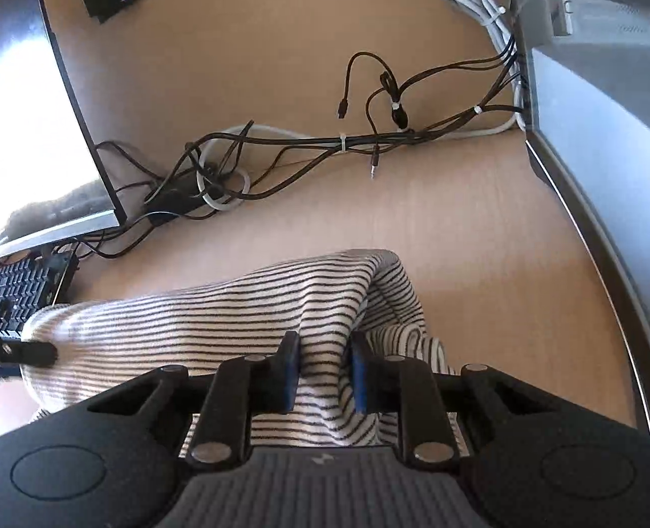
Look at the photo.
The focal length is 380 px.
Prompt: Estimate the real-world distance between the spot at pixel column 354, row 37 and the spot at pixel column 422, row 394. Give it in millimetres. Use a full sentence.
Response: The actual distance between the spot at pixel column 354, row 37 and the spot at pixel column 422, row 394 is close to 377 mm.

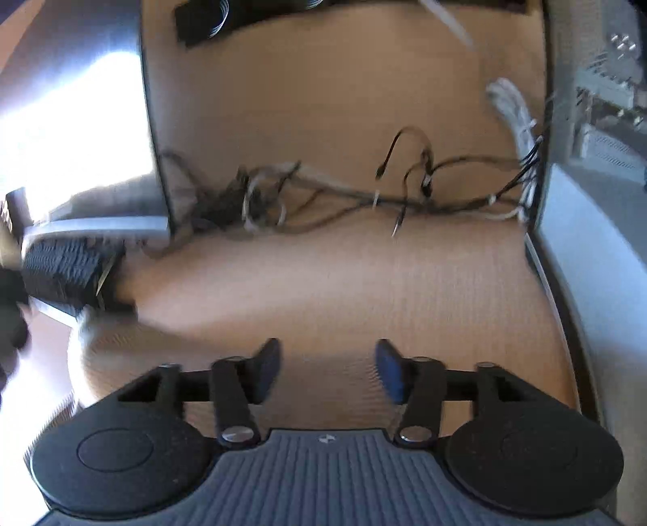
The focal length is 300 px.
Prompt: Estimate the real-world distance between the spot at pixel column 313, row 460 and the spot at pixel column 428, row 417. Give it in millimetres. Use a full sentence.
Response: The actual distance between the spot at pixel column 313, row 460 and the spot at pixel column 428, row 417 is close to 29 mm.

